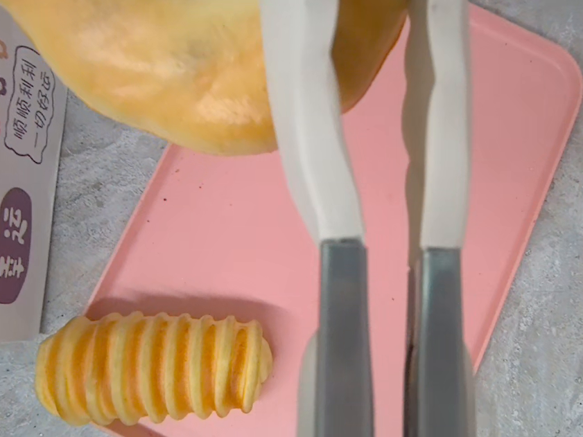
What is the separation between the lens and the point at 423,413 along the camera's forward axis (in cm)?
6.8

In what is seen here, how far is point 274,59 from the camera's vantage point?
0.265 feet

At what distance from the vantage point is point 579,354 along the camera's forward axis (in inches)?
12.16

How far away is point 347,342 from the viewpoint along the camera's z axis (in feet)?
0.229

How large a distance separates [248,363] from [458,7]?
270 mm

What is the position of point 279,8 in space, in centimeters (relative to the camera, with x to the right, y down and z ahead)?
(-0.1, -3.3, 8.2)

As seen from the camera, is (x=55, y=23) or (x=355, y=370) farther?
(x=55, y=23)

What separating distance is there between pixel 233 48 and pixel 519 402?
0.319 meters

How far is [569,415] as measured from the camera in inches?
11.99

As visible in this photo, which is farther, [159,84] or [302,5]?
[159,84]

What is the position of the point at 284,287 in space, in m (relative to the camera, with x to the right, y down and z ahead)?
(-0.001, 0.049, 0.350)

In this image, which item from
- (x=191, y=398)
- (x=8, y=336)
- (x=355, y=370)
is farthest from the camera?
(x=8, y=336)

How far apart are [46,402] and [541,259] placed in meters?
0.350

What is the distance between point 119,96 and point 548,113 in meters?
0.328

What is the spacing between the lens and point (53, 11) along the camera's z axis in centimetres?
11.4

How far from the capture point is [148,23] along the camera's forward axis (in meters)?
0.108

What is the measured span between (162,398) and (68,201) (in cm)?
16.3

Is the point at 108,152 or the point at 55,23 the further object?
the point at 108,152

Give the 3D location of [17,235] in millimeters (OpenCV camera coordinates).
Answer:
(-178, 11, 363)

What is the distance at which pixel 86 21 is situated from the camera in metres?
0.112

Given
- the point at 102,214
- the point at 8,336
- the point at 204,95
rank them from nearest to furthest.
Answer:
the point at 204,95, the point at 8,336, the point at 102,214

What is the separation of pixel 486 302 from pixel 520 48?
0.191 metres

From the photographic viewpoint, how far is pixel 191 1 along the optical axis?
106 mm
